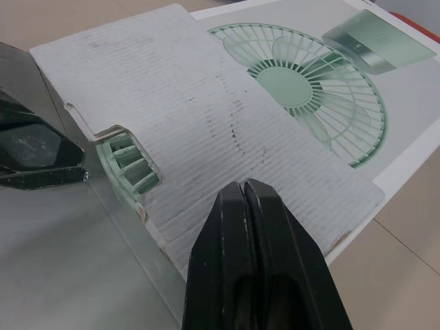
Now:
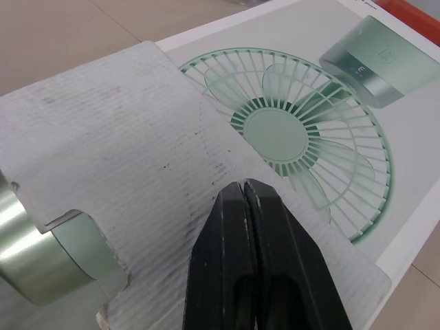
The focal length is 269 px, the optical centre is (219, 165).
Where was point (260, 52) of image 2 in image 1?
[271, 27]
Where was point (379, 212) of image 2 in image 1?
[373, 148]
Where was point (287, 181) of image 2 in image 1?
[294, 120]
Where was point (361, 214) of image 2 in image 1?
[358, 148]
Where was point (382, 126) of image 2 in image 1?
[377, 87]
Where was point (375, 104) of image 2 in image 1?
[371, 71]
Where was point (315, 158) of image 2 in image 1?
[319, 105]
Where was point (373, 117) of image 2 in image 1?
[369, 80]
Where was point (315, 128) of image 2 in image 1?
[319, 84]
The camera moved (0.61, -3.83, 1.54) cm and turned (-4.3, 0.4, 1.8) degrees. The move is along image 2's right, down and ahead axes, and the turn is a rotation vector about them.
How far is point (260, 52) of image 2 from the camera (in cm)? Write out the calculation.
Same point in image 1: (271, 27)
Lens distortion: small
With the camera's turn undone = (271, 27) rotated by (4.3, -0.4, -1.8) degrees = (266, -1)
Disparity in y = -1 - 52 = -53 px
Pixels from centre = -1 - 165 = -166 px
Depth = (focal length * move down - pixels from centre * move ahead) / disparity = (269 * (-3.83) - (-166) * 1.54) / (-53) = (-1030.27 - (-255.64)) / (-53) = -774.63 / (-53) = 14.6 cm
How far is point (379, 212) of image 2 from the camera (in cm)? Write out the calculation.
Same point in image 1: (373, 148)
Lens distortion: small
With the camera's turn undone = (373, 148) rotated by (4.3, -0.4, -1.8) degrees = (371, 123)
Disparity in y = 123 - 212 = -89 px
Pixels from centre = 123 - 165 = -42 px
Depth = (focal length * move down - pixels from centre * move ahead) / disparity = (269 * (-3.83) - (-42) * 1.54) / (-89) = (-1030.27 - (-64.68)) / (-89) = -965.59 / (-89) = 10.8 cm
